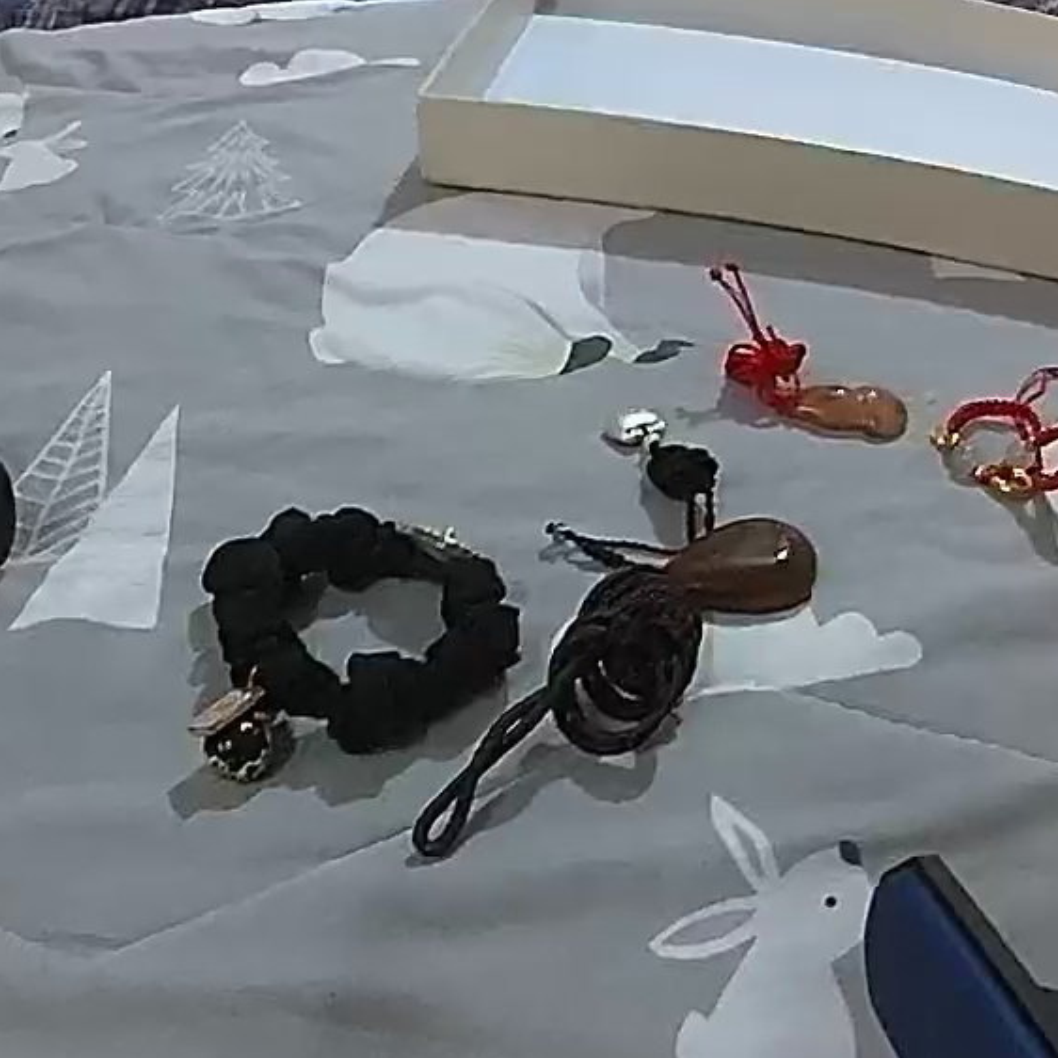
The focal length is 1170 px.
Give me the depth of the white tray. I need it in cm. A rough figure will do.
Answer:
48 centimeters
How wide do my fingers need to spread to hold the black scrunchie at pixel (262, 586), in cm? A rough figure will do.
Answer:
7 centimeters
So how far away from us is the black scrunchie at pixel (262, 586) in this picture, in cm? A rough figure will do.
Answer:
25 centimeters
